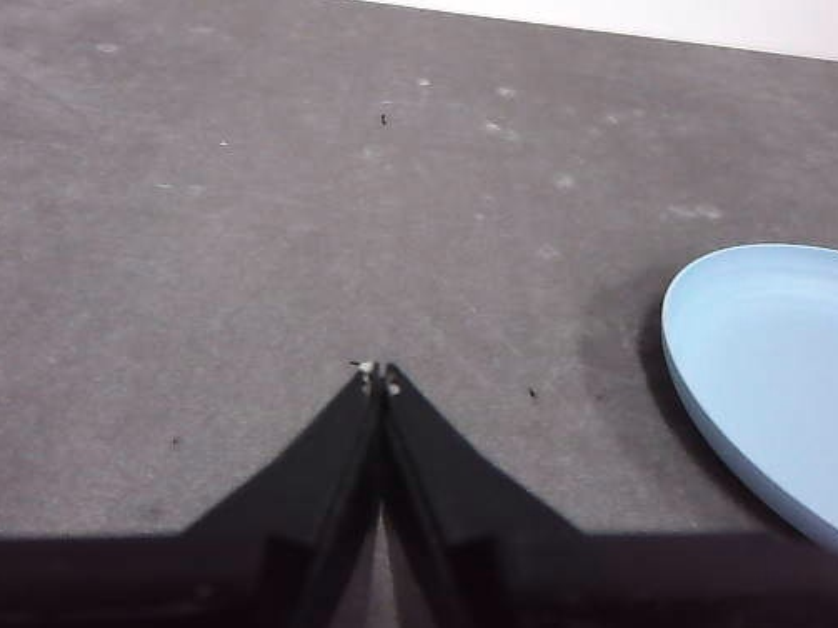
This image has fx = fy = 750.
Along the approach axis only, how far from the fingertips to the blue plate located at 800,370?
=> About 7.1 in.
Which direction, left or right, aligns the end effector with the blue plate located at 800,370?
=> Right.
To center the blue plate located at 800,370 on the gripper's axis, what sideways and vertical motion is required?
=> Right: 7.3 in, down: 4.0 in.
